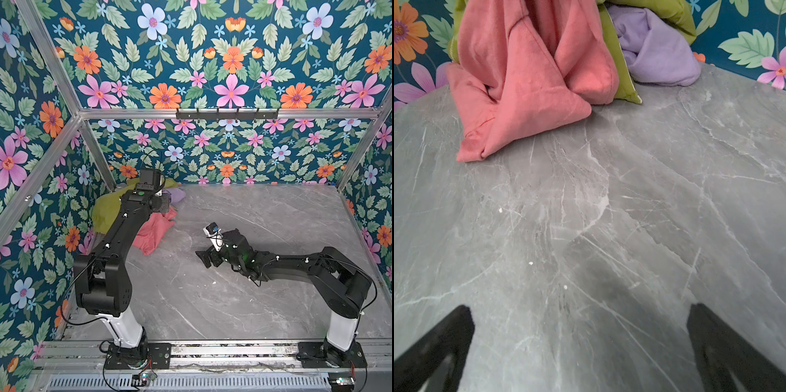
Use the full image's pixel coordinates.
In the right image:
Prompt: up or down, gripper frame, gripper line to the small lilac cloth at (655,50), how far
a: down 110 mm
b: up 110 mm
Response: b

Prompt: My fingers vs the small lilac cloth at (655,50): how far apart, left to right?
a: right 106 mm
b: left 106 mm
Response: a

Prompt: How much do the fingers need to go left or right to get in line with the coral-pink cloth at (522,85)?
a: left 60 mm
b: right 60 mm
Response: a

